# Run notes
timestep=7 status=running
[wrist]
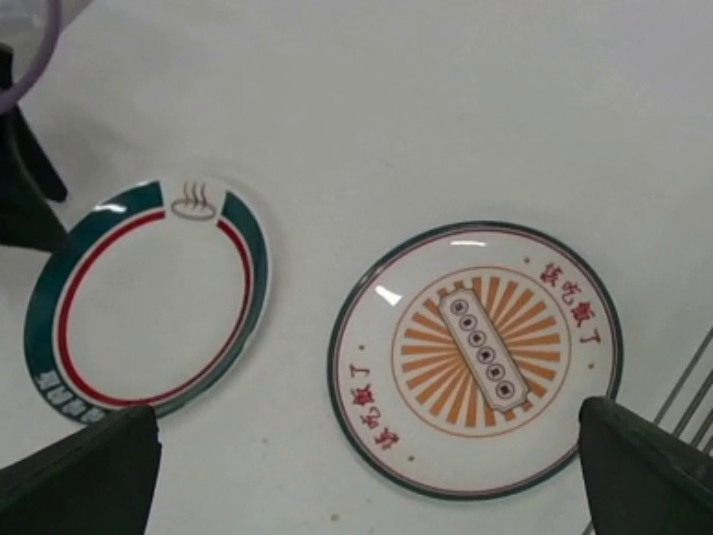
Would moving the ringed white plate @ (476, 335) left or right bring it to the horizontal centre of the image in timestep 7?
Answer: left
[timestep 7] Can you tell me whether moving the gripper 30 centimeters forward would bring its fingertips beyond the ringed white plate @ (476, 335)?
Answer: Yes.
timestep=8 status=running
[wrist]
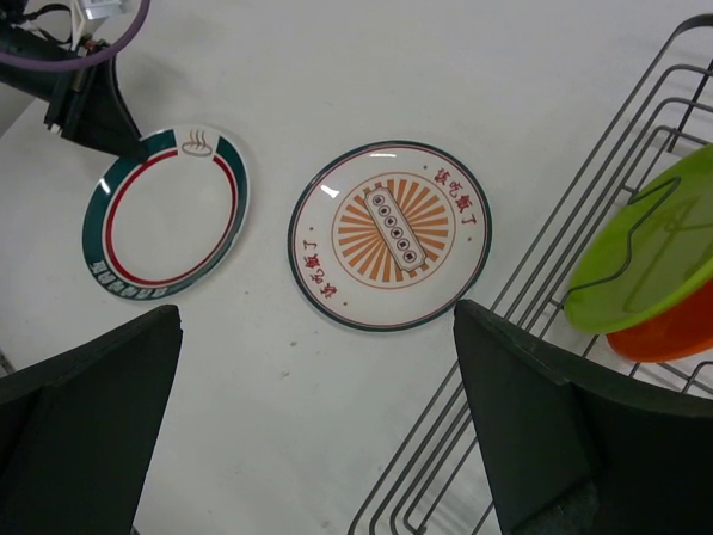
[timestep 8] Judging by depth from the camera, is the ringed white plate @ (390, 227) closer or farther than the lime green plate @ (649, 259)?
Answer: farther
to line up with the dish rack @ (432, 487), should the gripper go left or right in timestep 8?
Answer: right
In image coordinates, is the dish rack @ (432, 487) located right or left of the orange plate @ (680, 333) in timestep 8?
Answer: left
